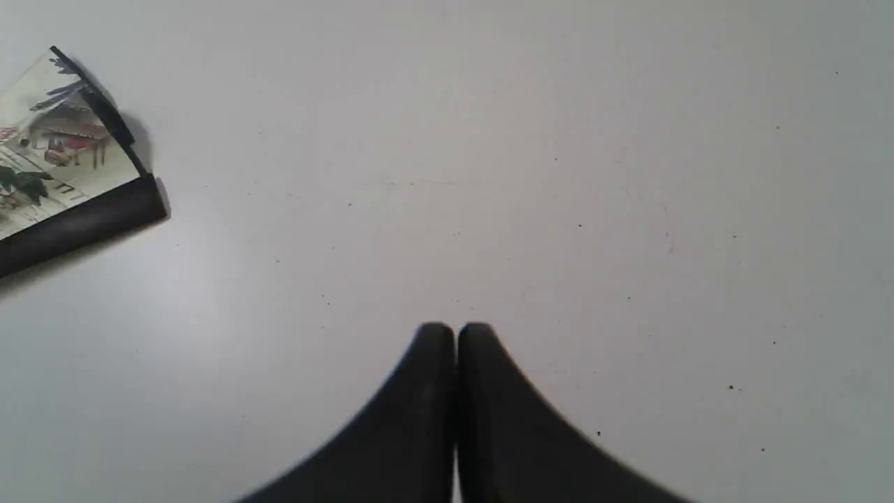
### I need the distance from the fingertips to the fan. Report lengths in centimeters. No need to be exact. Format: JSON
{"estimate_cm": 36}

